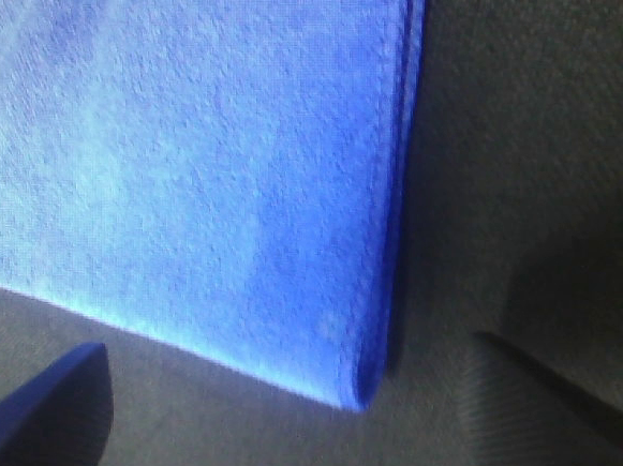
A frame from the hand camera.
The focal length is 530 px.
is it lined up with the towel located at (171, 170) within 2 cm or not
nope
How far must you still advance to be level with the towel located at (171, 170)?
5.8 cm
